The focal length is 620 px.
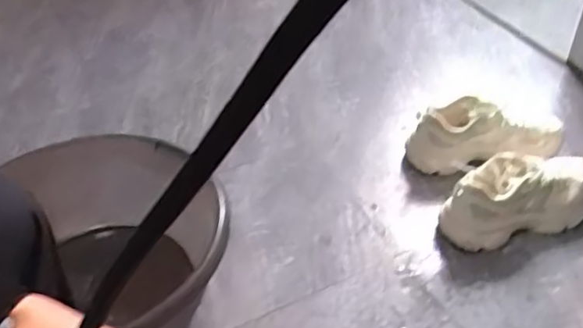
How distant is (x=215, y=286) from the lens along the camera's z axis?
0.86 m

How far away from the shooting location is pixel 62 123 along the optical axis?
122.0cm

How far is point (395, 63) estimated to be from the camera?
4.321ft

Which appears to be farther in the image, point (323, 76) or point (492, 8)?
point (492, 8)

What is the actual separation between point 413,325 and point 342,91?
1.873ft

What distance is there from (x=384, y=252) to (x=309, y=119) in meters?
0.36

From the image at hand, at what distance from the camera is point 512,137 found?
1.02 meters

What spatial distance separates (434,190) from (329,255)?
0.801ft

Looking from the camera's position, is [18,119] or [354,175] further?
[18,119]

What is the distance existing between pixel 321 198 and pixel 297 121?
8.59 inches

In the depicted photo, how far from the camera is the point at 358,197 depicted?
1.00m

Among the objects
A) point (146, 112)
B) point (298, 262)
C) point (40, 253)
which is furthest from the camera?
point (146, 112)

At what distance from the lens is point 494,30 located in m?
1.46

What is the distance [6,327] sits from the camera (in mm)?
291

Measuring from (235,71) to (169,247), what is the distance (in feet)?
1.74

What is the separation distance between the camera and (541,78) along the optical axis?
125.0cm

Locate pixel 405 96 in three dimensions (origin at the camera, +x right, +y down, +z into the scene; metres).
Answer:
(0.236, -0.140, 1.277)

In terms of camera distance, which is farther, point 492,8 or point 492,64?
point 492,8

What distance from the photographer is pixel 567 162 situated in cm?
97.3

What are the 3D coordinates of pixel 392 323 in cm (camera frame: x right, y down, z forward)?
(13.7, 21.5, 83.4)

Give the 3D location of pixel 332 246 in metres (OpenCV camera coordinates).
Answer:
(0.063, 0.125, 0.943)

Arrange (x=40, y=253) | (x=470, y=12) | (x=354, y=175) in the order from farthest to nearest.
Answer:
(x=470, y=12) → (x=354, y=175) → (x=40, y=253)

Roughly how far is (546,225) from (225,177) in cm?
52.5
